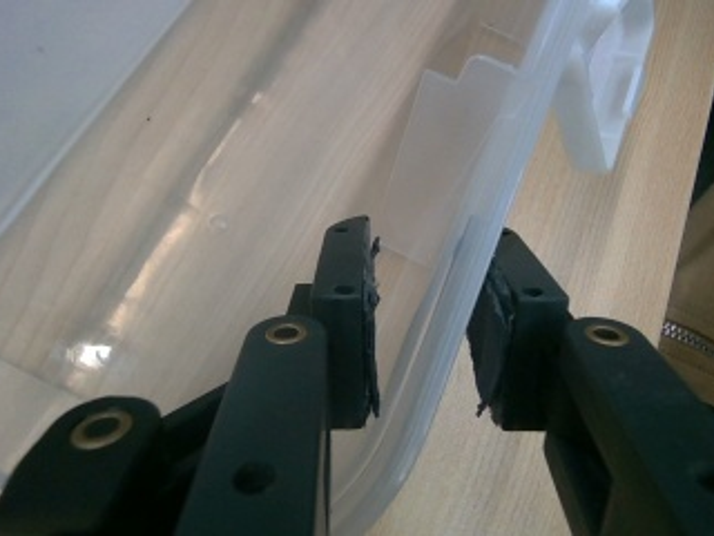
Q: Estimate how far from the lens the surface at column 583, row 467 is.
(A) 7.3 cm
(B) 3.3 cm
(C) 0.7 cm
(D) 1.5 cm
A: A
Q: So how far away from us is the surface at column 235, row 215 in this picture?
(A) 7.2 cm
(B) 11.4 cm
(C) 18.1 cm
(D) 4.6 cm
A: C
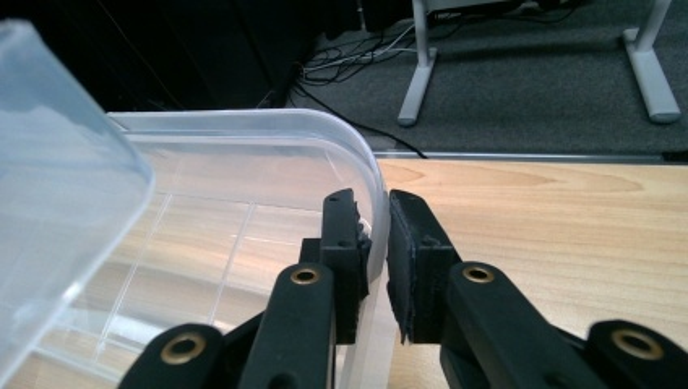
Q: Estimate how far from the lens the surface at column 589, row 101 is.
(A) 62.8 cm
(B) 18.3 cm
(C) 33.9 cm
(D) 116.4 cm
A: D
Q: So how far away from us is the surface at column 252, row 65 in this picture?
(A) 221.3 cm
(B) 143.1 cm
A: B
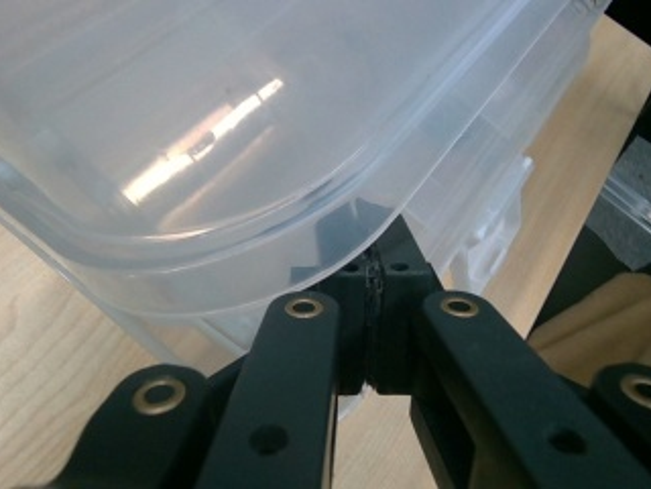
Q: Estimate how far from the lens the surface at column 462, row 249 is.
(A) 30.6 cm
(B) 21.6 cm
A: B
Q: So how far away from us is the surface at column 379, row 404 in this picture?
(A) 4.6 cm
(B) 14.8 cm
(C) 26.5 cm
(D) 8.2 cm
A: C
